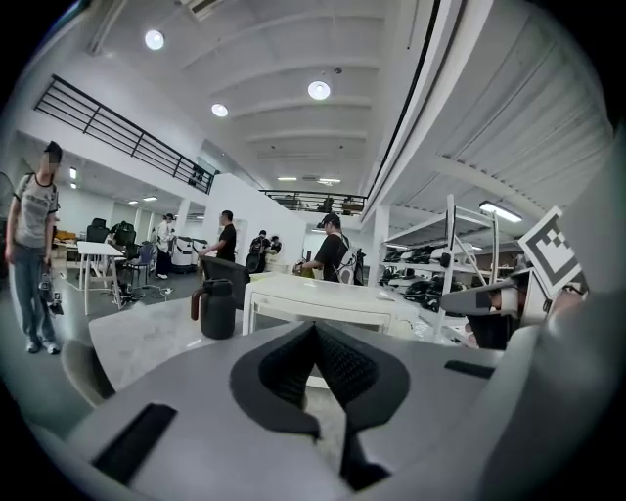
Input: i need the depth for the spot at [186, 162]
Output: 3.48m
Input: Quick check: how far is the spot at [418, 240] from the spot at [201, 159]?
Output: 6.73m
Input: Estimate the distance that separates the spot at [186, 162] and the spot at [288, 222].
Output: 4.03m
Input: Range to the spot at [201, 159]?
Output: 4.02m
